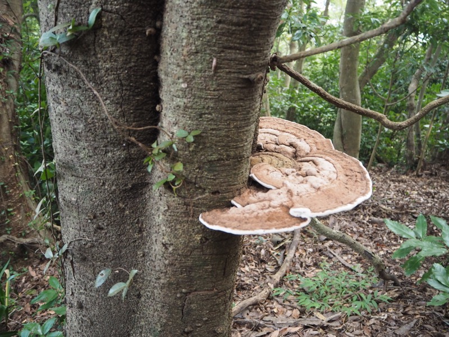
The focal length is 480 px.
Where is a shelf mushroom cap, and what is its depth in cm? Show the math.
Pixel: (292, 183)
Edges: (201, 222), (353, 158)
Apparent span = sqrt((353 - 201)^2 + (222 - 158)^2) = 165 px
Real span ≈ 35.9 cm
Depth = focal length * real span / apparent span = 480 * 35.9 / 165 = 104.4 cm
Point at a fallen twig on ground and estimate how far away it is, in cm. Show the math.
Pixel: (355, 248)
Edges: (312, 219), (400, 283)
Apparent span = sqrt((400 - 312)^2 + (283 - 219)^2) = 109 px
Real span ≈ 41.6 cm
Depth = focal length * real span / apparent span = 480 * 41.6 / 109 = 183.2 cm
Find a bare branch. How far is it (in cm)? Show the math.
Pixel: (272, 279)
Edges: (234, 315), (300, 230)
Apparent span = sqrt((300 - 234)^2 + (315 - 230)^2) = 108 px
Real span ≈ 43.1 cm
Depth = focal length * real span / apparent span = 480 * 43.1 / 108 = 191.6 cm
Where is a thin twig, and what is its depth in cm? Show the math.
Pixel: (105, 109)
Edges: (44, 50), (146, 147)
Apparent span = sqrt((146 - 44)^2 + (147 - 50)^2) = 141 px
Real span ≈ 29.1 cm
Depth = focal length * real span / apparent span = 480 * 29.1 / 141 = 99.1 cm
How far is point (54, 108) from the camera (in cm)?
103.5
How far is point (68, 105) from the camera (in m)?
1.010
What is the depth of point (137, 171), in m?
1.043
